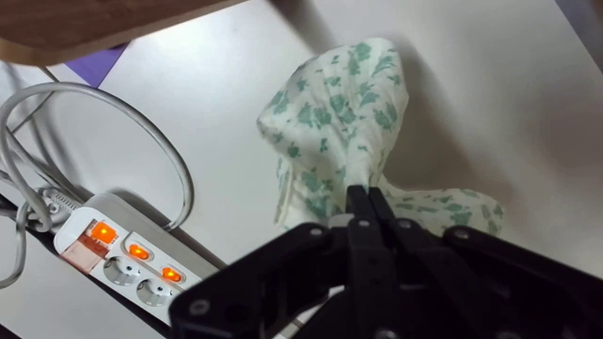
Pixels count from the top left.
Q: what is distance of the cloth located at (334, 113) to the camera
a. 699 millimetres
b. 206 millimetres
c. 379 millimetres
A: b. 206 millimetres
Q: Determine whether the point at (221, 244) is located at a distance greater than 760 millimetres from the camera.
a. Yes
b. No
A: b. No
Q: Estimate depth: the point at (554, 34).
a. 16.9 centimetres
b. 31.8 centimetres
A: b. 31.8 centimetres
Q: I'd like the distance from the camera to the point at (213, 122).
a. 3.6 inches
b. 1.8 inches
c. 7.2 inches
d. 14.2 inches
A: d. 14.2 inches
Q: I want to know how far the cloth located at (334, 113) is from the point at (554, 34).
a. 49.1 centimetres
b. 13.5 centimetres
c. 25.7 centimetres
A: c. 25.7 centimetres
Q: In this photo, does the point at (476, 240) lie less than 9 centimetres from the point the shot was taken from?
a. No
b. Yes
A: a. No
